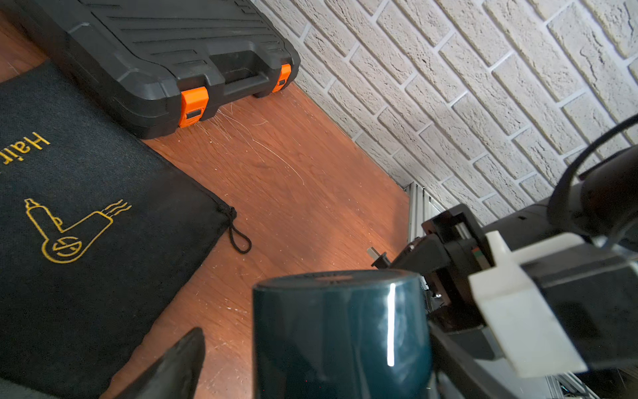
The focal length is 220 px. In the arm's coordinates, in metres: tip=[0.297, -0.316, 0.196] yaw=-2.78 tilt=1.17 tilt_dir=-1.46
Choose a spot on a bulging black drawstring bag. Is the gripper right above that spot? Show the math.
Bulging black drawstring bag: pixel (111, 226)
Where the gripper would land: (314, 332)
Gap right in the image ≈ -0.132 m
Gap up in the image ≈ 0.103 m
Image right, in the arm's axes = (cos(yaw), sin(yaw)) = (cos(-2.78), sin(-2.78)) = (-0.935, -0.354)
Image up, in the arm's axes = (-sin(yaw), cos(yaw)) = (0.354, -0.935)
Move = gap right × image right + gap up × image up = -0.132 × (-0.935, -0.354) + 0.103 × (0.354, -0.935) = (0.160, -0.050) m
Goal = tip + move = (0.297, -0.316) + (0.160, -0.050) = (0.457, -0.366) m
Length of the move = √(0.160² + (-0.050)²) = 0.168 m
Lined up (within 0.02 m)? 0.168 ≥ 0.02, so no
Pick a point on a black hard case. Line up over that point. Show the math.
Black hard case: pixel (138, 50)
Where the gripper would land: (314, 332)
Gap right in the image ≈ -0.169 m
Gap up in the image ≈ 0.262 m
Image right, in the arm's axes = (cos(yaw), sin(yaw)) = (cos(-2.78), sin(-2.78)) = (-0.935, -0.354)
Image up, in the arm's axes = (-sin(yaw), cos(yaw)) = (0.354, -0.935)
Move = gap right × image right + gap up × image up = -0.169 × (-0.935, -0.354) + 0.262 × (0.354, -0.935) = (0.251, -0.185) m
Goal = tip + move = (0.297, -0.316) + (0.251, -0.185) = (0.548, -0.501) m
Length of the move = √(0.251² + (-0.185)²) = 0.312 m
Lined up to begin with (within 0.02 m)? 0.312 ≥ 0.02, so no
